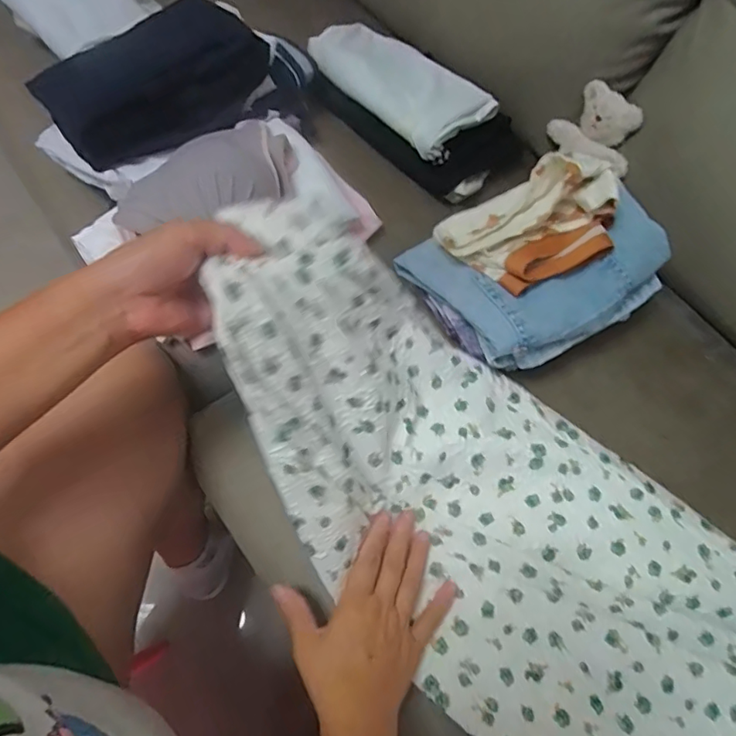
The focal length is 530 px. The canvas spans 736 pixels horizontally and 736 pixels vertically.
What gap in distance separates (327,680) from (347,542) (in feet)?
0.315

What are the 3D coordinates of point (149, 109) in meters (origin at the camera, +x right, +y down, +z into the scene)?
(-0.217, -0.257, 0.528)

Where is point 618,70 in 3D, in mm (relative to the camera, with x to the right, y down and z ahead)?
(297, -353, 629)

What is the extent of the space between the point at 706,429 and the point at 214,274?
20.40 inches

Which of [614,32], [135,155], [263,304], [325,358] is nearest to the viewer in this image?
[263,304]

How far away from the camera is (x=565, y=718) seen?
41.2 centimetres

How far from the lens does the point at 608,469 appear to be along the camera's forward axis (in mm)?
494

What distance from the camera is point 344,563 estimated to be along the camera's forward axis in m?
0.423

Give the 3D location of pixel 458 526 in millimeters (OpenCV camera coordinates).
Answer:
(81, 142, 475)

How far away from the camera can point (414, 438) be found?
0.477 metres

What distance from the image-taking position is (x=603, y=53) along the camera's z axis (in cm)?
62.1

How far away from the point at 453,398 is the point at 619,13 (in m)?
0.476

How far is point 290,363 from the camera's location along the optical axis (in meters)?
0.374

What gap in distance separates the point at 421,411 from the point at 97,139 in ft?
1.350

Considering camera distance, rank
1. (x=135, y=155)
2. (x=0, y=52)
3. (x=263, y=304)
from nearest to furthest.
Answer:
(x=263, y=304) < (x=135, y=155) < (x=0, y=52)

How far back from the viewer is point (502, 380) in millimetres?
525

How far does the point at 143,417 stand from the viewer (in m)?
0.477

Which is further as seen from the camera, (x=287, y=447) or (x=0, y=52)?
(x=0, y=52)

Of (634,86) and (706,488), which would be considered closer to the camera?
(706,488)

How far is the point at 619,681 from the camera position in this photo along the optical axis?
43.1 centimetres

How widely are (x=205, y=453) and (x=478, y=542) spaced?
273mm

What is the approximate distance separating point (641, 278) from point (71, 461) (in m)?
0.547

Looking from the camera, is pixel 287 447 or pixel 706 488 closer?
pixel 287 447
